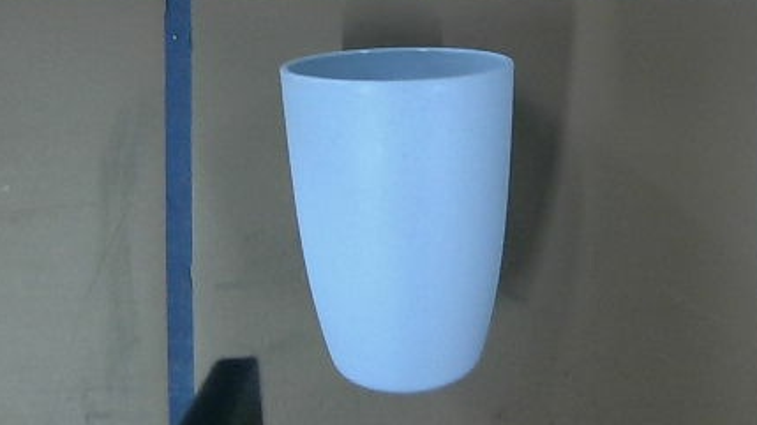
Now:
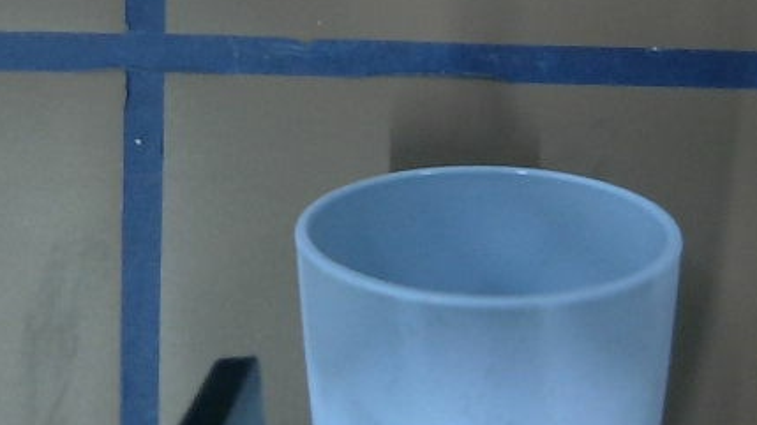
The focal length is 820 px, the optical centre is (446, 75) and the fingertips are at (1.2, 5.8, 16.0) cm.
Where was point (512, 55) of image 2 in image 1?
out of view
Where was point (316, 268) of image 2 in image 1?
[292, 80]
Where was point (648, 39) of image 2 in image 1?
out of view
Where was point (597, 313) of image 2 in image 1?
[458, 97]
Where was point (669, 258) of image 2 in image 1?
[505, 70]
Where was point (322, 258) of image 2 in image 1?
[295, 75]
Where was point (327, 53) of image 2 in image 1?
out of view
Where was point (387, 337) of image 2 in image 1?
[334, 112]
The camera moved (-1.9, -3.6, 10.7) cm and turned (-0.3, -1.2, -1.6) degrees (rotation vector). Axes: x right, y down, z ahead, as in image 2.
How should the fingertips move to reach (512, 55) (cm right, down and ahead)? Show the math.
Match in image 1: out of view, so can't triangulate
Estimated depth ≈ 20.8 cm
Right of the camera = (x − centre x) × depth ÷ focal length = (512 − 446) × 20.8 ÷ 820 = 1.7 cm
Down from the camera = (y − centre y) × depth ÷ focal length = (55 − 75) × 20.8 ÷ 820 = -0.5 cm
From the fingertips = (right, down, depth) − fingertips = (1.7, -0.5, 20.8) − (1.2, 5.8, 16.0) = (0.5, -6.3, 4.8) cm
Would closing now pinch that exact spot? no
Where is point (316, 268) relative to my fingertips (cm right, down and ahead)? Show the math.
Match in image 1: (292, 80)
Lens distortion: small
Corrected for the turn = (292, 80) rotated by (0.3, 1.2, 1.6) degrees = (310, 72)
Parallax in y = 72 − 268 = -196 px
Pixels from centre = 72 − 75 = -3 px
Depth = (focal length × move down − pixels from centre × move ahead) ÷ parallax = (820 × (-3.6) − (-3) × 10.7) ÷ (-196) = (-2952 − (-32.1)) ÷ (-196) = -2919.9 ÷ (-196) = 14.9 cm
Right of the camera = (x − centre x) × depth ÷ focal length = (316 − 446) × 14.9 ÷ 820 = -2.4 cm
Down from the camera = (y − centre y) × depth ÷ focal length = (268 − 75) × 14.9 ÷ 820 = 3.5 cm
From the fingertips = (right, down, depth) − fingertips = (-2.4, 3.5, 14.9) − (1.2, 5.8, 16.0) = (-3.6, -2.3, -1.1) cm
Would closing now pinch that exact spot? no
